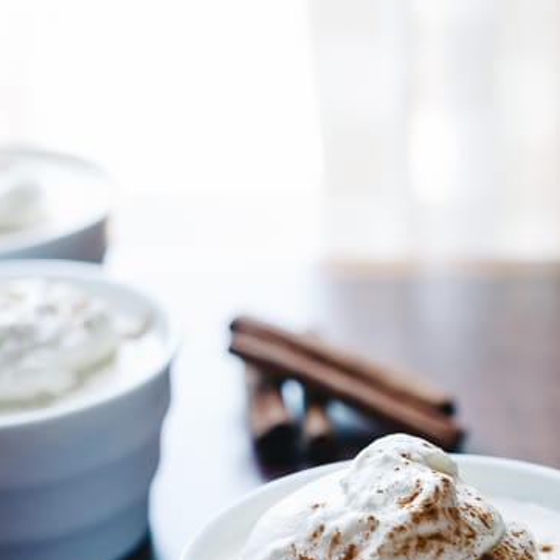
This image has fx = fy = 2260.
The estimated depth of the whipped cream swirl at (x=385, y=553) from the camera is 17.0 inches.
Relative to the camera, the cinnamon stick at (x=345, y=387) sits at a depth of 25.4 inches.
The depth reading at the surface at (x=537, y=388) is 26.0 inches.
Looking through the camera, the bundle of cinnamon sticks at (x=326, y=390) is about 25.4 inches away.
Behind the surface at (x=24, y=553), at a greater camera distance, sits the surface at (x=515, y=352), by 5.3 inches.
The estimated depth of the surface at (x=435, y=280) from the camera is 29.9 inches.
